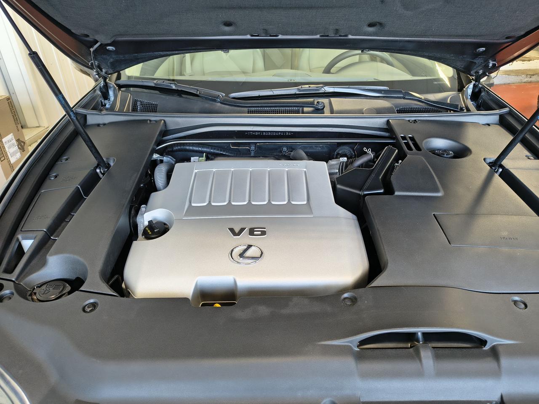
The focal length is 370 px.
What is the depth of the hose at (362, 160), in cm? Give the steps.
Edges: (347, 168), (374, 155)
Physical size ≈ 8.7 cm
Size in the image = √((374 - 347)² + (168 - 155)²) = 30 px
Depth = focal length × physical size / size in the image = 370 × 8.7 / 30 = 107.3 cm
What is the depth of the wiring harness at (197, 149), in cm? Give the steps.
Edges: (166, 148), (238, 153)
Physical size ≈ 22.2 cm
Size in the image = √((238 - 166)² + (153 - 148)²) = 72 px
Depth = focal length × physical size / size in the image = 370 × 22.2 / 72 = 114.1 cm
